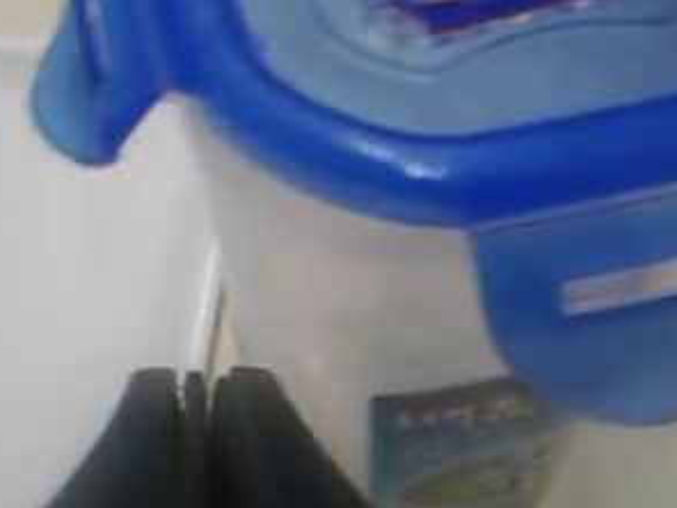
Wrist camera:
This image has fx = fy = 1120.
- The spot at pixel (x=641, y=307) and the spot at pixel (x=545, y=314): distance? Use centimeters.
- Roughly 1.0 centimeters
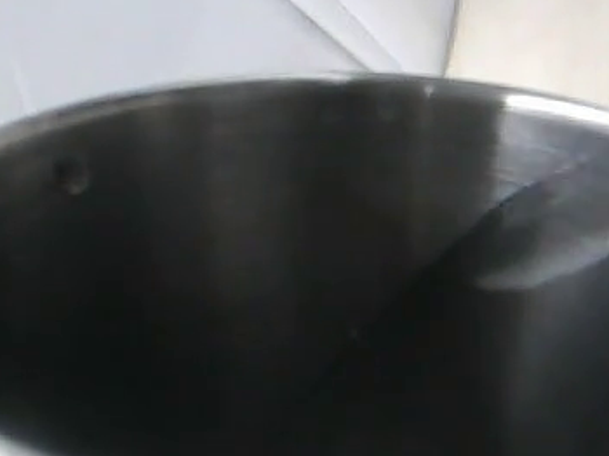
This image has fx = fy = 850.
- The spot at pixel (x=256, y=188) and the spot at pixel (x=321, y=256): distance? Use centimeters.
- Roughly 1.6 centimeters
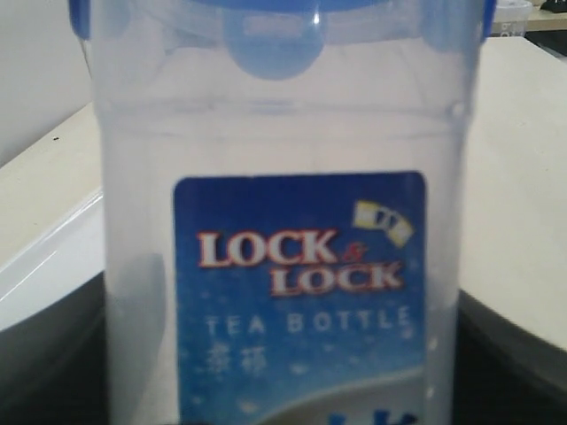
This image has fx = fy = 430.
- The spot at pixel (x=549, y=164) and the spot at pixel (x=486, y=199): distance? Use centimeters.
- Roughly 9.0 centimeters
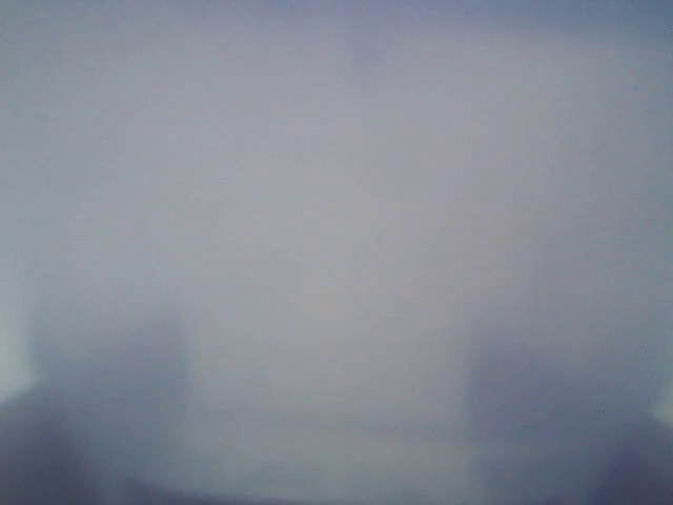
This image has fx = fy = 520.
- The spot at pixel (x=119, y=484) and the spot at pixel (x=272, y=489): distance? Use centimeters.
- Roughly 1.2 centimeters
